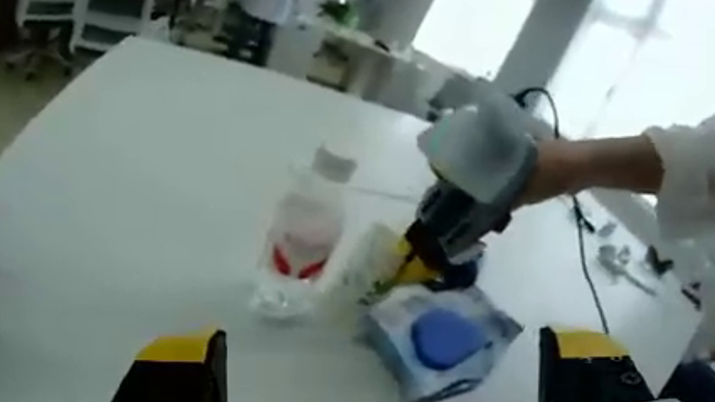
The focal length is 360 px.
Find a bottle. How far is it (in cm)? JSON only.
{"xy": [310, 214], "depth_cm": 26.8}
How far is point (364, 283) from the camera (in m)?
0.34
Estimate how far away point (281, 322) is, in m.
0.32
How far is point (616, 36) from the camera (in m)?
2.20
